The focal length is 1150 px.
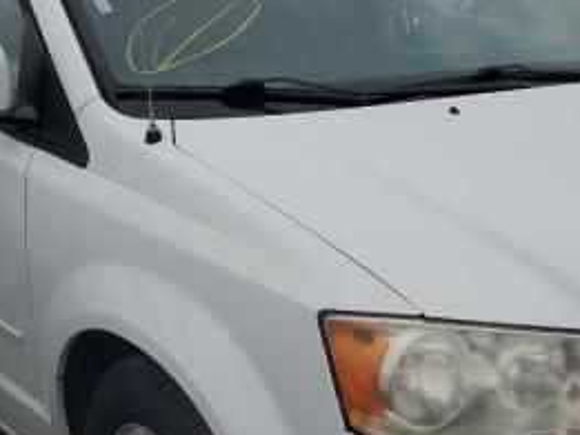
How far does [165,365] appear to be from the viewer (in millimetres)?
1956

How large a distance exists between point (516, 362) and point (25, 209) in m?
1.18

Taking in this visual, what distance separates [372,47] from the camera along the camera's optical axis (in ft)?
8.39

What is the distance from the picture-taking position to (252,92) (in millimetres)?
2311

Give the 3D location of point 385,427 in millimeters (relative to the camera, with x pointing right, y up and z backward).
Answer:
(138, -303, -1642)

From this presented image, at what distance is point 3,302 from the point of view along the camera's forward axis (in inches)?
102

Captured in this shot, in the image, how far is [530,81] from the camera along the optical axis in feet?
8.45

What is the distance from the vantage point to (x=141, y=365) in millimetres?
2083

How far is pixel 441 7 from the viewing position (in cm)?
284

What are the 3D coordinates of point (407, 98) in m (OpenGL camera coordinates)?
(0.24, 0.24, -2.37)

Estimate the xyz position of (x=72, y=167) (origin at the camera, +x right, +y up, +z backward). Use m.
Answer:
(-0.42, 0.09, -2.30)

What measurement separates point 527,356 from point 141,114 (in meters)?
0.93

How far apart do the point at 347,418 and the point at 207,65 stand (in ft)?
3.21

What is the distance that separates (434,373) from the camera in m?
1.65

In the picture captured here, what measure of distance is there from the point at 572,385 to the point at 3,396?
1.57 m

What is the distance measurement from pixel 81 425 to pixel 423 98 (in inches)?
39.0

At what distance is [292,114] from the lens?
7.36ft

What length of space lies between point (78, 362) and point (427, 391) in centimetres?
97
